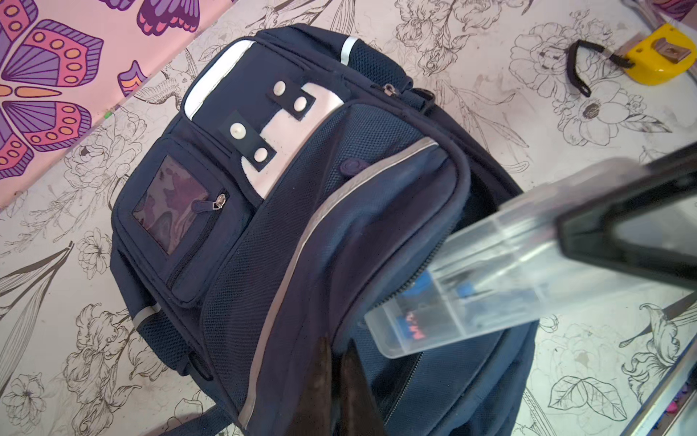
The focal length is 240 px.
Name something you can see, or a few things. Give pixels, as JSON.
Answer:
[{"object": "clear box", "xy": [490, 287]}]

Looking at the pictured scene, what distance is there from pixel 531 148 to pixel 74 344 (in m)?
0.616

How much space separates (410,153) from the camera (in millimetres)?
136

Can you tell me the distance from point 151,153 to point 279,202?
0.638 feet

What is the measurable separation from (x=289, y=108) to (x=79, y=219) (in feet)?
1.172

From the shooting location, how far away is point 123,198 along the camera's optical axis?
0.940 feet

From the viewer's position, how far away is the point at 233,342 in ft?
0.633

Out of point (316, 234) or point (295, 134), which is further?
point (295, 134)

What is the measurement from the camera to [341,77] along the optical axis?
232 millimetres

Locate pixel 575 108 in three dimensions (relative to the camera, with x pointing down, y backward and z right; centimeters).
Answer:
(-12.0, -30.2, 29.8)

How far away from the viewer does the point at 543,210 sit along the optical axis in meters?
0.095

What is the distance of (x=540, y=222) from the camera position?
9.7 cm

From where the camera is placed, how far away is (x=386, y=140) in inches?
6.41

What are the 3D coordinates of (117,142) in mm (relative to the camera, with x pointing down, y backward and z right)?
(-101, -376, -334)

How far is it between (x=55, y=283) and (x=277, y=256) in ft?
1.216

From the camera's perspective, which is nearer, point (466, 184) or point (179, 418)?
point (466, 184)

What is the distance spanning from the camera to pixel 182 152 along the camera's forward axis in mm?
273

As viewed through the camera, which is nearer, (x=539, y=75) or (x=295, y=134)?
(x=295, y=134)
